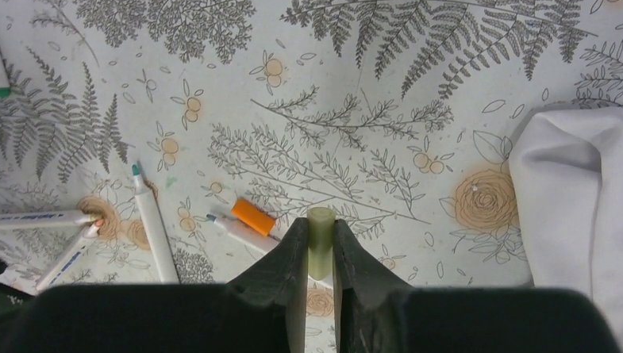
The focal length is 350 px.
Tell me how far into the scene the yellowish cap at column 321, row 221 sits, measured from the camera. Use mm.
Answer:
approximately 139 millimeters
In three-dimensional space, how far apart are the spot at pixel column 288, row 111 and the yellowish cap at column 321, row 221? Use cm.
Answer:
approximately 9.9 centimeters
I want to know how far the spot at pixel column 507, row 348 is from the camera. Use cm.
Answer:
approximately 3.0 centimeters
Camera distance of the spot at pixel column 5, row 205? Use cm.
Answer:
approximately 29.8 centimeters
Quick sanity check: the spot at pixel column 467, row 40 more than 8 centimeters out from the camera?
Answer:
yes
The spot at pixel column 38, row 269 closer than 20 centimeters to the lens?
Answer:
no
